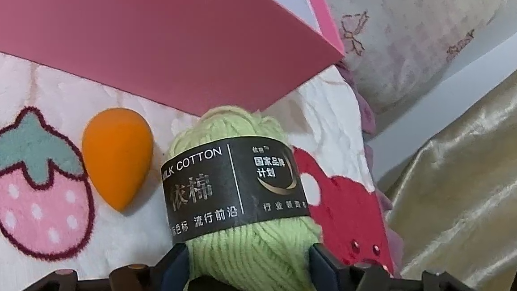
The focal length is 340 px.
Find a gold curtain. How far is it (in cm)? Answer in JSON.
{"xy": [503, 165], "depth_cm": 54.0}
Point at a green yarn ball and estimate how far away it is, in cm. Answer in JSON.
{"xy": [244, 206], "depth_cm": 13.9}
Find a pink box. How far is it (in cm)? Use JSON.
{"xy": [101, 9], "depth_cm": 14.2}
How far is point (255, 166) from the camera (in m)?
0.146
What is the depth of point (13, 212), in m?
0.140
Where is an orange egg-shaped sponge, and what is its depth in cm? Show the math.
Location: (116, 170)
Endpoints: (110, 206), (122, 107)
Size in pixels = sqrt((122 - 110)^2 + (206 - 107)^2) = 100 px
True size ≈ 5.4 cm
Depth = focal length * true size / size in pixels = 340 * 5.4 / 100 = 18.4 cm
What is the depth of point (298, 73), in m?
0.212
